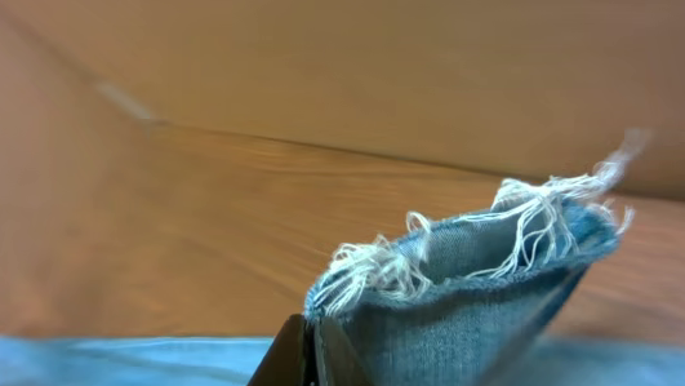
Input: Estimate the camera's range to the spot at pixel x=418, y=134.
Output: 37 cm
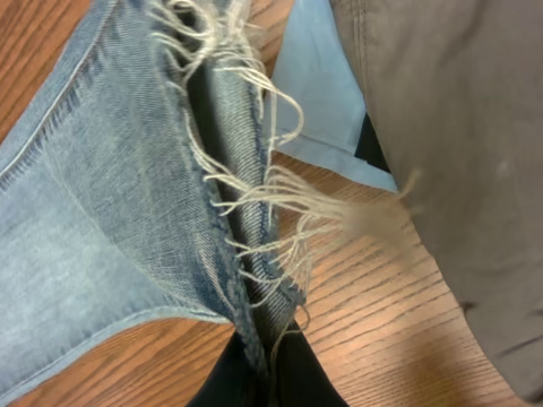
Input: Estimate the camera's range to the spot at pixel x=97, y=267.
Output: 30 cm
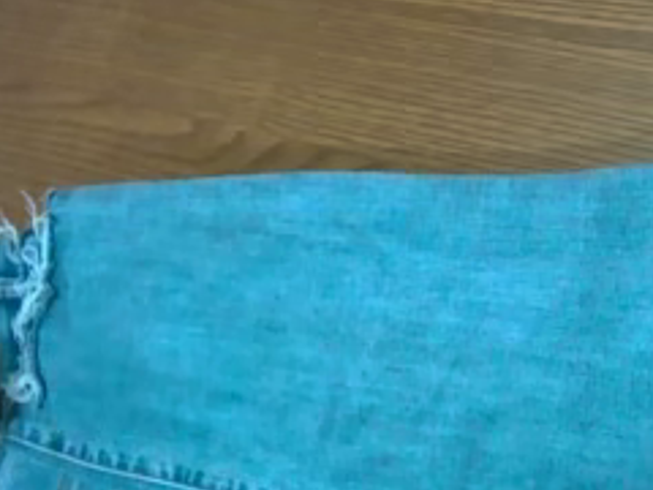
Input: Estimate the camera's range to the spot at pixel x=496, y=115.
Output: 46 cm
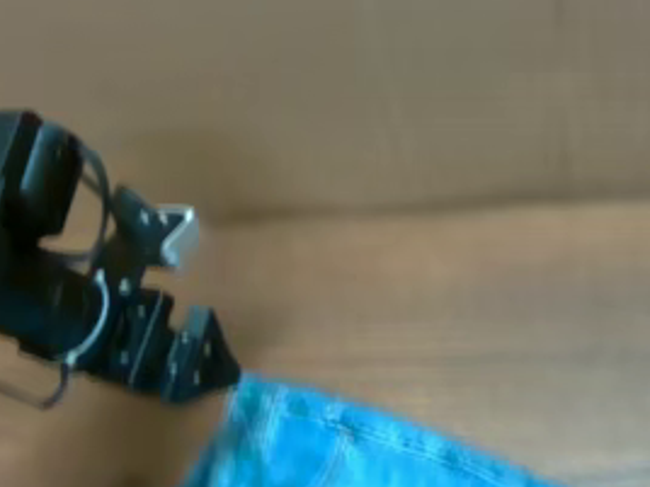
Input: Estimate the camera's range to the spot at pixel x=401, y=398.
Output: 65 cm
